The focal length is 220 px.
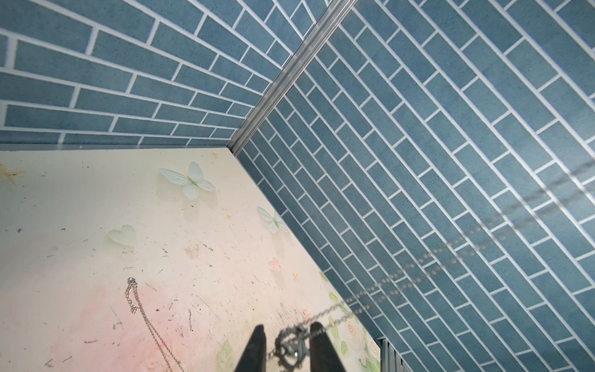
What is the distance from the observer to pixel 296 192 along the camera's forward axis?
0.68 metres

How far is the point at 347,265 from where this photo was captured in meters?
0.66

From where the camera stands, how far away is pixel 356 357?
1.662 feet

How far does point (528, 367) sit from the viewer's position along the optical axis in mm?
541

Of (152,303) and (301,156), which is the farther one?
(301,156)

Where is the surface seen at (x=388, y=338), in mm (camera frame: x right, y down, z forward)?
(273, 431, 651)

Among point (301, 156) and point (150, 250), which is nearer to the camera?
point (150, 250)

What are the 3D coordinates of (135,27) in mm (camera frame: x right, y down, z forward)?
(-212, -193, 294)

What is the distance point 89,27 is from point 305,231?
590 mm

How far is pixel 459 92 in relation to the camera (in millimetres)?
512

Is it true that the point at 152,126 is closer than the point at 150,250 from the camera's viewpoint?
No

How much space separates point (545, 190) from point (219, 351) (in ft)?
2.26

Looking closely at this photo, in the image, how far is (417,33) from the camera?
0.52 meters

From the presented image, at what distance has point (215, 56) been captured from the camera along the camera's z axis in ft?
1.34

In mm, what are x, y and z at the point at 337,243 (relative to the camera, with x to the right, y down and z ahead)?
(119, 165, 657)

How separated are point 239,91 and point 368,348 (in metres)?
0.69

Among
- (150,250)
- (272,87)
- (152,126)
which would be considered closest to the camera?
(150,250)

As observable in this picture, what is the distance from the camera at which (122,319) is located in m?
0.24

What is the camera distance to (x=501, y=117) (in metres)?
0.49

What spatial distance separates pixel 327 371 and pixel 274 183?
2.104 feet

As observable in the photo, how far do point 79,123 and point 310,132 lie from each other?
479 millimetres

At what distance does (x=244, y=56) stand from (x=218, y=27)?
0.09 m

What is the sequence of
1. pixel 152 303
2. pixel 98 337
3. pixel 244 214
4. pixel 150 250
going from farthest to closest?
1. pixel 244 214
2. pixel 150 250
3. pixel 152 303
4. pixel 98 337
